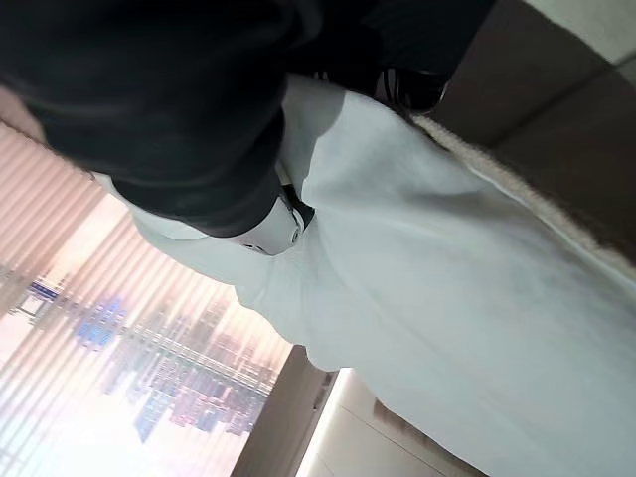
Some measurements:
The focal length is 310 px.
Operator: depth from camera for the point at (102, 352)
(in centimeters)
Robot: About 124.3 centimeters
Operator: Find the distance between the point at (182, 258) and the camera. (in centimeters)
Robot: About 16.1 centimeters
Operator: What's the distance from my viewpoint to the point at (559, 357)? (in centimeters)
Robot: About 8.4 centimeters
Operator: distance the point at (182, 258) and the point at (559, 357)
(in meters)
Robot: About 0.153 meters
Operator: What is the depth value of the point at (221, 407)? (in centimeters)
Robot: About 137.7 centimeters
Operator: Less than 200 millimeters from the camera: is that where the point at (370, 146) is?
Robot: Yes
